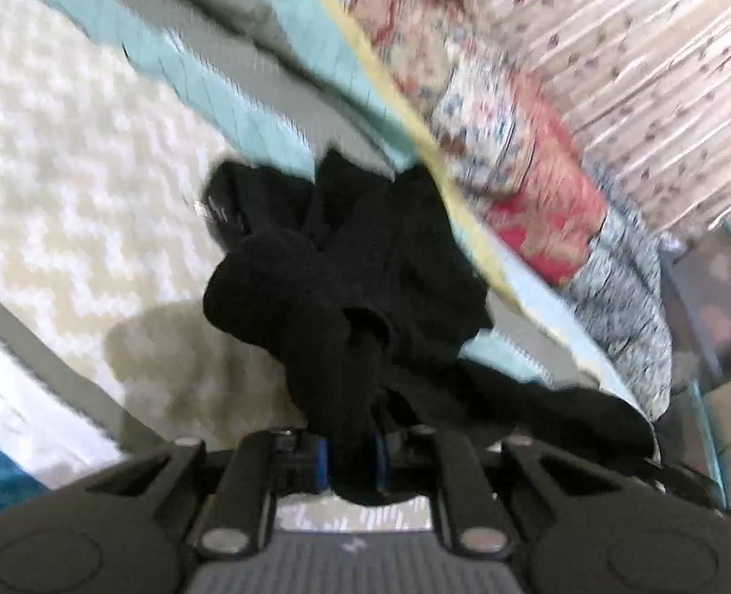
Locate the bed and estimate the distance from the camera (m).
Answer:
[21,169], 0.223 m

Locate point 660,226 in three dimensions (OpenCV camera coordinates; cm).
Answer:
(104.7, -25.7, 129.0)

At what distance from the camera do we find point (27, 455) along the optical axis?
175mm

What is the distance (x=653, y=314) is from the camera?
917 millimetres

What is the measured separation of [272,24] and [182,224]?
0.335m

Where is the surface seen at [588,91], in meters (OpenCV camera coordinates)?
(0.662, -0.612, 1.075)

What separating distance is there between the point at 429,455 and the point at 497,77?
0.737 m

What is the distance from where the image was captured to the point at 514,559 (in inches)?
2.17

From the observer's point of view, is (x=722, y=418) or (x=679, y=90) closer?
(x=722, y=418)

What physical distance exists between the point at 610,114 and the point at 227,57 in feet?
3.818

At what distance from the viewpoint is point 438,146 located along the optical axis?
596 mm

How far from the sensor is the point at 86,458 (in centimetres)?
20.2

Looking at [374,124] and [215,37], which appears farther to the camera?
[374,124]

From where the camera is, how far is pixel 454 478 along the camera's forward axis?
7.7 centimetres

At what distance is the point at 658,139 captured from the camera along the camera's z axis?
1.100 metres

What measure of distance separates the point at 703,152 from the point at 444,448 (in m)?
1.549

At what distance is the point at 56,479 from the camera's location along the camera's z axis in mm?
183
